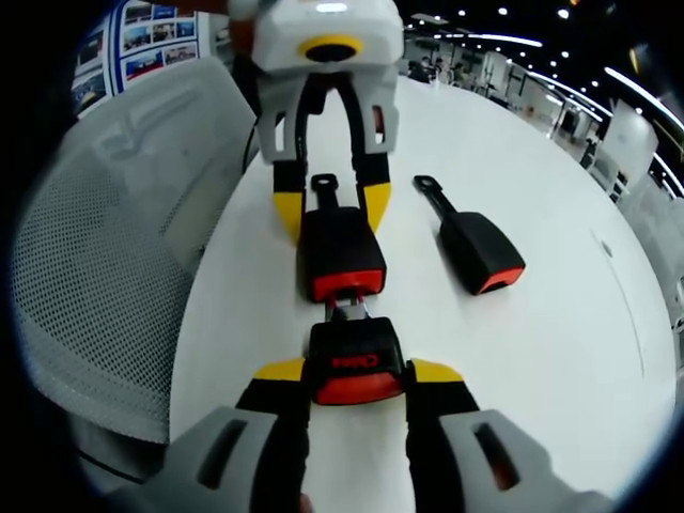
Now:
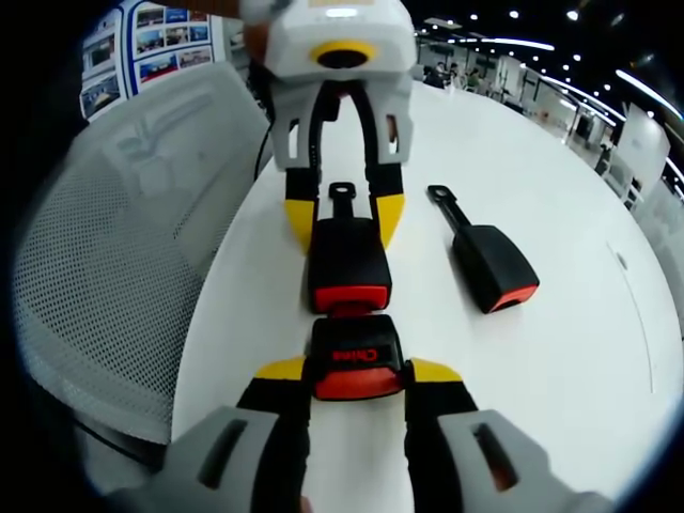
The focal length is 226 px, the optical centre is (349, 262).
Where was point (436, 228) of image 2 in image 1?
[423, 215]
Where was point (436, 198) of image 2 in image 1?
[422, 187]
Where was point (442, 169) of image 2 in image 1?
[428, 160]
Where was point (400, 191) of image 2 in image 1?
[387, 180]
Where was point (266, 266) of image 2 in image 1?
[257, 259]
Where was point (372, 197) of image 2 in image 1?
[359, 186]
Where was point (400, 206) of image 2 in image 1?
[387, 195]
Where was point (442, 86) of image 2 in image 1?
[427, 80]
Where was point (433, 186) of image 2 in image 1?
[419, 176]
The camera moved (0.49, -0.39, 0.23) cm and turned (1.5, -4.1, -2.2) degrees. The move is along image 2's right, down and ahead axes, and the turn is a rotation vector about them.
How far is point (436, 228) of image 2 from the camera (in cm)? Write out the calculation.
In image 1: (423, 215)
Lens distortion: small
Without the rotation = (423, 215) rotated by (-1.5, 4.1, 2.2) degrees = (443, 223)
Disparity in x = 443 - 436 = 7 px, too small to triangulate
Depth ≈ 19.6 cm
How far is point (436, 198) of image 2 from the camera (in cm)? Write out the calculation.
In image 1: (422, 187)
Lens distortion: too large to triangulate
Depth ≈ 21.8 cm
